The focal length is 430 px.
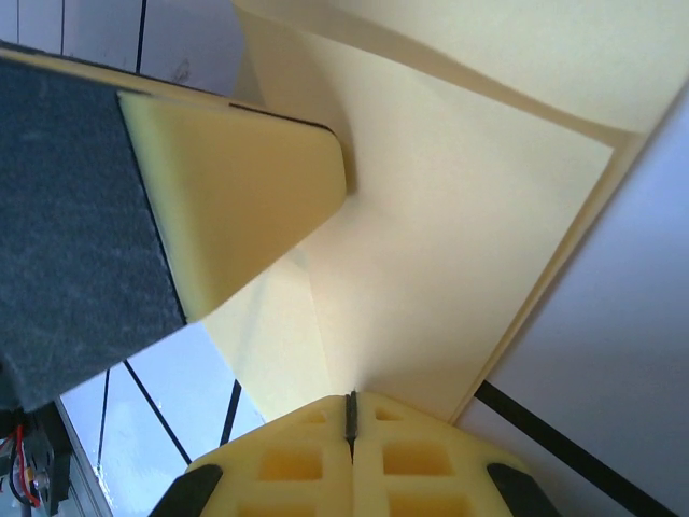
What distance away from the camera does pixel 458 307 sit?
7.9 cm

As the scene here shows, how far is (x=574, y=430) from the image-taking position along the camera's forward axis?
0.219 feet

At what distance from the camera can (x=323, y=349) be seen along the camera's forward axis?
0.10 meters

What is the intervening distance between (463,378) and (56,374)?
7.1cm

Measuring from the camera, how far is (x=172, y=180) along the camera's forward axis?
6.1 cm

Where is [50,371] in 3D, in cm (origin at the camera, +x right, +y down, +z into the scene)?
(-4.9, 1.8, 7.0)

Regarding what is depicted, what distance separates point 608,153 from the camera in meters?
0.06

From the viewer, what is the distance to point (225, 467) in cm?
6.4

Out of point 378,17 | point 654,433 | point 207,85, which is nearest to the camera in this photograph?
point 654,433

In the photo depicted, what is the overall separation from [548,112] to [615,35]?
0.01 metres

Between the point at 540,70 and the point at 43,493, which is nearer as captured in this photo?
the point at 540,70

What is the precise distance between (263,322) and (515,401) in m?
0.07

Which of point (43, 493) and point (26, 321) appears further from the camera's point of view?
point (43, 493)

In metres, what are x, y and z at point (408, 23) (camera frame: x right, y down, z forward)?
(0.012, -0.046, 0.081)

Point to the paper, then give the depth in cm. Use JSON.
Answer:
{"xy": [452, 248], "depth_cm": 7.8}

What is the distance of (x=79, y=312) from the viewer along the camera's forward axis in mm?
67

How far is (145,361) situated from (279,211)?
138 mm

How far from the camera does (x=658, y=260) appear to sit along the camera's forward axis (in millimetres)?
58
